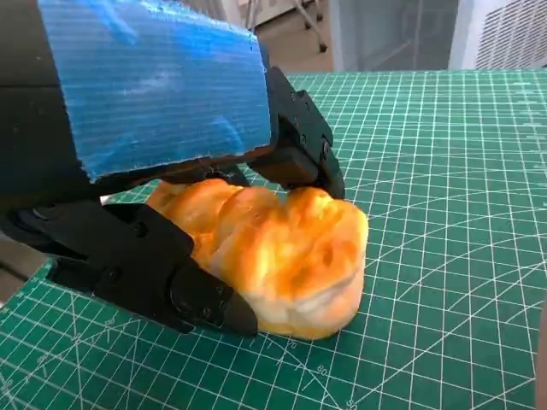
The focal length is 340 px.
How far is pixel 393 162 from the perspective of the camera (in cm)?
21.0

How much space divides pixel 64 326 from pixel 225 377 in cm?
9.1

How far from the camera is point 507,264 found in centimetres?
14.6

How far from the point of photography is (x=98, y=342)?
155 millimetres

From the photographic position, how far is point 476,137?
0.212 meters

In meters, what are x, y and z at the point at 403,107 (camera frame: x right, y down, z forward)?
(0.100, -0.076, 0.254)

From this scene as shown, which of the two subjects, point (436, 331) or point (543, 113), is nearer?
point (436, 331)

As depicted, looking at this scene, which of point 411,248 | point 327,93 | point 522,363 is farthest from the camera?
point 327,93

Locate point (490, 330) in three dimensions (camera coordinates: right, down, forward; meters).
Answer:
(0.083, 0.047, 0.127)

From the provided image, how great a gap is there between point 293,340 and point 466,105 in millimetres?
210

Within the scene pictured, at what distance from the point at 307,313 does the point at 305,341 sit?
0.029m

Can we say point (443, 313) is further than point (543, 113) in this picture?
No

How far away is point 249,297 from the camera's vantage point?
0.370ft

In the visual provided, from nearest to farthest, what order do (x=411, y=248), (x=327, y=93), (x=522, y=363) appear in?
(x=522, y=363) → (x=411, y=248) → (x=327, y=93)

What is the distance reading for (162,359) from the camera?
0.144 m

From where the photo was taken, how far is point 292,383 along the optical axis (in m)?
0.127

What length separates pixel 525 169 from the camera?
0.185 metres

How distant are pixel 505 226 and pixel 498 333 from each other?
5.8cm

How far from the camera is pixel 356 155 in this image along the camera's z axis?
221 millimetres

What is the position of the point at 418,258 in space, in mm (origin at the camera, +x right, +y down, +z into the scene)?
(68, 24, 156)

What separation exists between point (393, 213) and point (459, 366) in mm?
80

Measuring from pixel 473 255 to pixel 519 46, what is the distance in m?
1.157
